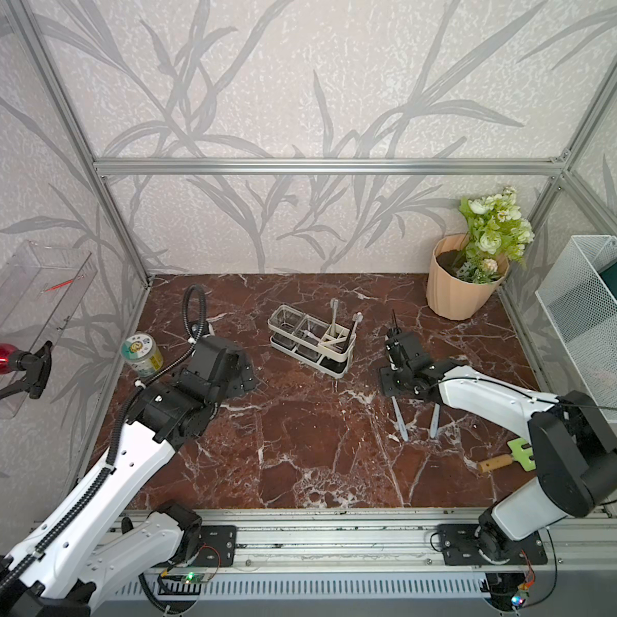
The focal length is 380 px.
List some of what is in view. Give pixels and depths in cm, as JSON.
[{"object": "beige ribbed flower pot", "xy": [450, 295], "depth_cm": 102.5}, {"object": "aluminium mounting rail", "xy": [395, 541], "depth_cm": 76.5}, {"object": "aluminium frame", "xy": [573, 191], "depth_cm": 94.8}, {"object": "small green tin can", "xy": [140, 352], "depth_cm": 95.1}, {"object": "green white artificial flowers", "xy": [499, 237], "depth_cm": 93.4}]
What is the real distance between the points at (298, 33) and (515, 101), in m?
0.512
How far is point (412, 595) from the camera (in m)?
0.705
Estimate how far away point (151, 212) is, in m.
1.086
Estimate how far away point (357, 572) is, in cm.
72.6
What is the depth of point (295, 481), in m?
0.835
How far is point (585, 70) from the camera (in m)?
0.815
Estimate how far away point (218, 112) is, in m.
0.881
